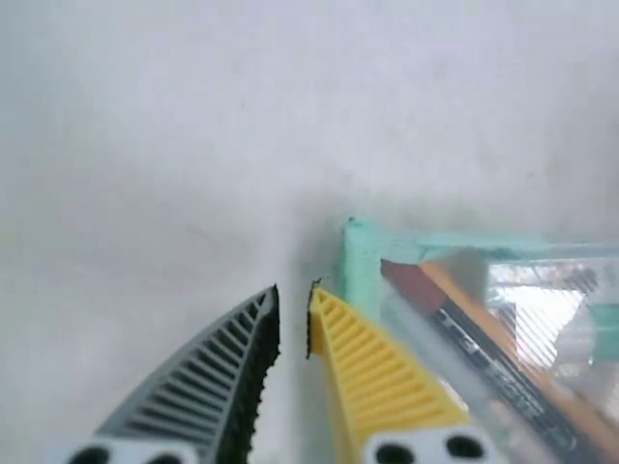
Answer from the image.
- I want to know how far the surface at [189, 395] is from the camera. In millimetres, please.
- 89 mm
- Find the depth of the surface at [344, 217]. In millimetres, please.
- 146 mm
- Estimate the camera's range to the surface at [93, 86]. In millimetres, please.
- 136 mm
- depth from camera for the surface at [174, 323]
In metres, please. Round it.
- 0.15 m
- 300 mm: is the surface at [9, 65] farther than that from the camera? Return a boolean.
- False
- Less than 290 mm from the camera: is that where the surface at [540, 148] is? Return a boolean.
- True
